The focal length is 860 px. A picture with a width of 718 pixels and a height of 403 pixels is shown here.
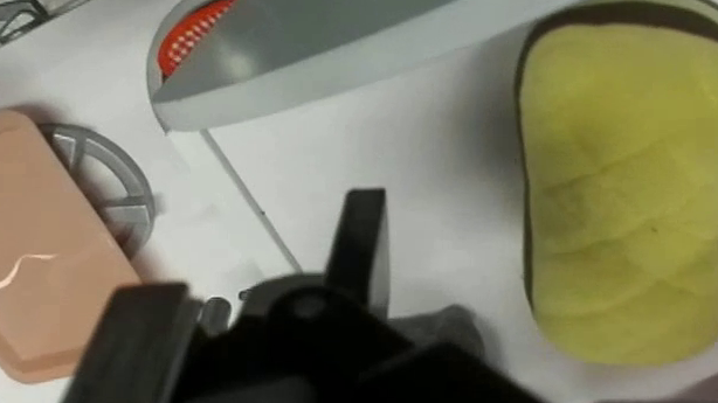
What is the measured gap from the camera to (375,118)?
0.726 ft

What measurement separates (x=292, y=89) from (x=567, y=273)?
0.07 m

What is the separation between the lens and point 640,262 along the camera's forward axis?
0.17 meters

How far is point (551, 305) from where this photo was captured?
0.19m

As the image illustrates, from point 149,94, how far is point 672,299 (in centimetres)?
52.0

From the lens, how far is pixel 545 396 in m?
0.26

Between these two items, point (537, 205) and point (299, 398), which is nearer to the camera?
point (299, 398)

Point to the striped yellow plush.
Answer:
[635, 174]

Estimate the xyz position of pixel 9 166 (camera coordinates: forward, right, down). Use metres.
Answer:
(0.650, -0.246, -0.027)

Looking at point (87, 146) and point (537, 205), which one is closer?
point (537, 205)

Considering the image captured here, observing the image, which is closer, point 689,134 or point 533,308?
point 689,134

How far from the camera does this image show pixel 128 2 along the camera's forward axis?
611mm

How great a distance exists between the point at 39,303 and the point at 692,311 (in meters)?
0.62

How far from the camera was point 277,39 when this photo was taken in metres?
0.20

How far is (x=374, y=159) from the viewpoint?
0.23 m

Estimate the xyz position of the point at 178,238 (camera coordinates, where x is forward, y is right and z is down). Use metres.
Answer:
(0.700, -0.139, 0.028)

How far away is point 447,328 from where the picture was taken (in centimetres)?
24.0

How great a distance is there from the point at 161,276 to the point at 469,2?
0.60 m
